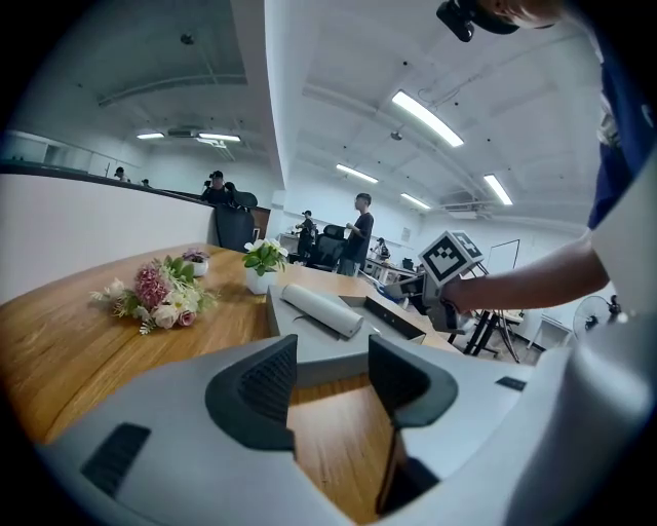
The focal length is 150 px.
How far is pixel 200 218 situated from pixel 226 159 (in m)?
4.969

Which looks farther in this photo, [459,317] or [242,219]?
[242,219]

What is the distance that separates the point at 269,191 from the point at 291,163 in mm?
1086

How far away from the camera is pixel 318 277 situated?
2.379 feet

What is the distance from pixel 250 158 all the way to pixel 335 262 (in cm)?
463.3

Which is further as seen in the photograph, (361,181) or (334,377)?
(361,181)

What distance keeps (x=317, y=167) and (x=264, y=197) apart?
1.920 metres

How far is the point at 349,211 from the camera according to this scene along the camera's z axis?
4.957 m

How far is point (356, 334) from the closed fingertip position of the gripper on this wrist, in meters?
0.159

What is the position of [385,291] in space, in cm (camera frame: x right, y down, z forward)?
(11.4, 6.1, 31.2)

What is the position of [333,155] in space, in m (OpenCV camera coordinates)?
(0.058, -2.994, 3.853)

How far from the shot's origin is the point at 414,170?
3.614 m

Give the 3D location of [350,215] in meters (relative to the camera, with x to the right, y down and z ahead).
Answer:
(0.646, -1.562, 4.989)

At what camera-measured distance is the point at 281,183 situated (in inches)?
150.49

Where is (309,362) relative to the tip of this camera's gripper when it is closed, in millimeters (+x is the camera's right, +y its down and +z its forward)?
(-33, 64, 53)

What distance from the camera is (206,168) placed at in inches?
141.88

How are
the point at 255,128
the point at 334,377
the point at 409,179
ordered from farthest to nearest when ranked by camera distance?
the point at 409,179 > the point at 255,128 > the point at 334,377

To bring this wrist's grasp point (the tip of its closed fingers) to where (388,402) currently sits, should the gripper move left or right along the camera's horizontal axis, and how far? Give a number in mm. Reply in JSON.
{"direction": "right", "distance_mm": 24}

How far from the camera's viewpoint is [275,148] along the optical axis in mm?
2019

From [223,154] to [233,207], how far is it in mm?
4730

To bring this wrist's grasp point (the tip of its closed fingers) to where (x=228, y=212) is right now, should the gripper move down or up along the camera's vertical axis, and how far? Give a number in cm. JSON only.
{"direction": "up", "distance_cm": 38.6}

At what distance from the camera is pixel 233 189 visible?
2.837ft

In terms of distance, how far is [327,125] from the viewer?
281.8 centimetres

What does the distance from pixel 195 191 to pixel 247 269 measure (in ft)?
18.286

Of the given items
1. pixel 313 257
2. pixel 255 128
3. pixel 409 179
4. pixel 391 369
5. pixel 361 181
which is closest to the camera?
pixel 391 369

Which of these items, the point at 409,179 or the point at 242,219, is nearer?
the point at 242,219

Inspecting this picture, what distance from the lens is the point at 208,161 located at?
11.729 ft
